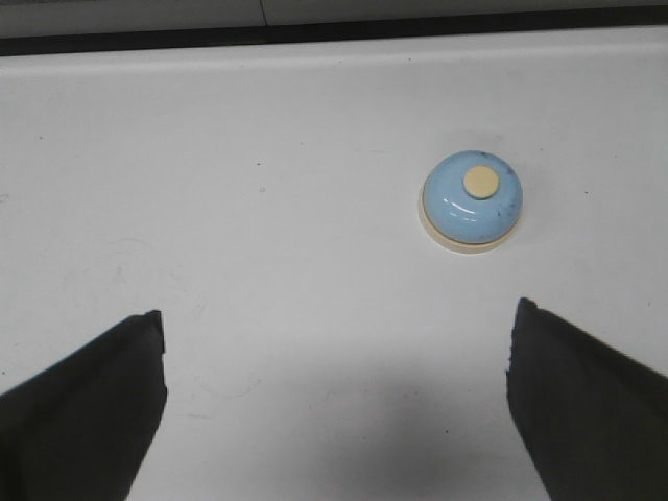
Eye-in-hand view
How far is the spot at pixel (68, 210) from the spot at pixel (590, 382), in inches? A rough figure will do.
~14 inches
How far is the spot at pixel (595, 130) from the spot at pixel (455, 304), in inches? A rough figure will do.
~6 inches
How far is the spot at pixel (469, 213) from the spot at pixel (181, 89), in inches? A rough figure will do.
~9 inches
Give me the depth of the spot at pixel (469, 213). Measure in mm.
~301 millimeters
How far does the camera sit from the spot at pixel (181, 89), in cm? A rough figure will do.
~38 centimeters
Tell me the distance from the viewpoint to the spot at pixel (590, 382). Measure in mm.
~80 millimeters
